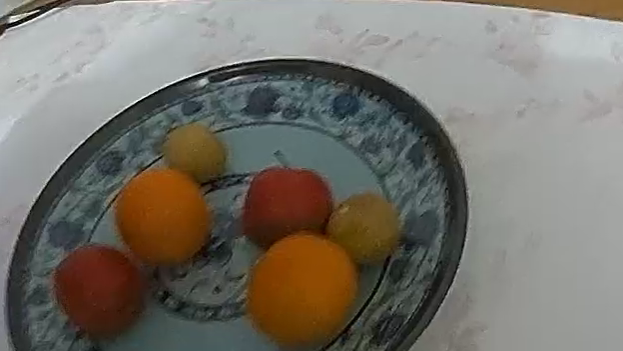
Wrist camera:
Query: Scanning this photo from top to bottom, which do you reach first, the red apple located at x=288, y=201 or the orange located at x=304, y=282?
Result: The red apple
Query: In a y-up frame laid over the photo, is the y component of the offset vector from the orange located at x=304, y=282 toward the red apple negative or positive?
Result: Positive
